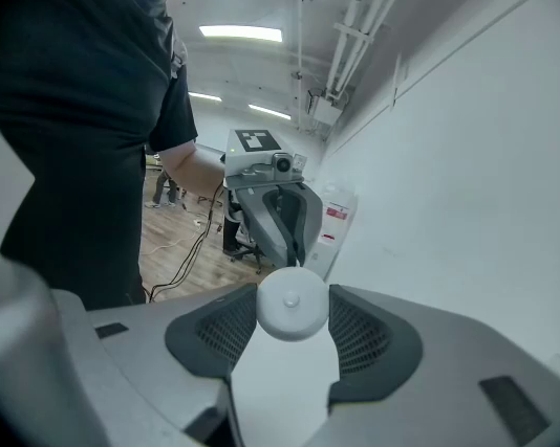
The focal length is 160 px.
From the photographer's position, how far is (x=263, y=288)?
0.12 meters

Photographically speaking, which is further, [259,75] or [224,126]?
[224,126]

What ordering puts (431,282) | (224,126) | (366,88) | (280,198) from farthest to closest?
1. (224,126)
2. (366,88)
3. (431,282)
4. (280,198)

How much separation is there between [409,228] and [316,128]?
5.08 metres

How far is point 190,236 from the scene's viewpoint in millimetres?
2361

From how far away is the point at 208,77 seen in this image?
323.6 centimetres

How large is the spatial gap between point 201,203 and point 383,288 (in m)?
4.12

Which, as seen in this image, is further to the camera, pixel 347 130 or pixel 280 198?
pixel 347 130

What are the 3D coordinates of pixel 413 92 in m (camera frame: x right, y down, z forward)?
(0.923, -0.896, 0.653)

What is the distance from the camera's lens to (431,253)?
41.3 centimetres

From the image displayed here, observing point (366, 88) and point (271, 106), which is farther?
point (271, 106)

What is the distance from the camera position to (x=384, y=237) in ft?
2.41

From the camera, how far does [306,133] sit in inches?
191.44

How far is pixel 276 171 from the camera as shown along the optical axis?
18.5 cm

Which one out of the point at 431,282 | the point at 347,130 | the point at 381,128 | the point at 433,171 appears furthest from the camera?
the point at 347,130

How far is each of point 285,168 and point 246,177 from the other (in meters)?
0.05

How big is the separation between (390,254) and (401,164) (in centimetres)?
53.7

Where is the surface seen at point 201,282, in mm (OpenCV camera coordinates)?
(-849, 646, 1621)

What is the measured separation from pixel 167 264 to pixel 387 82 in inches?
126.48

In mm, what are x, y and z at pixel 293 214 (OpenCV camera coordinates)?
(15, -11, 181)

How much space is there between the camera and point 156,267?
4.929 feet

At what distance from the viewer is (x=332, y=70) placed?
5.039 feet

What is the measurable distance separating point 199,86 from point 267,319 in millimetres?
5970
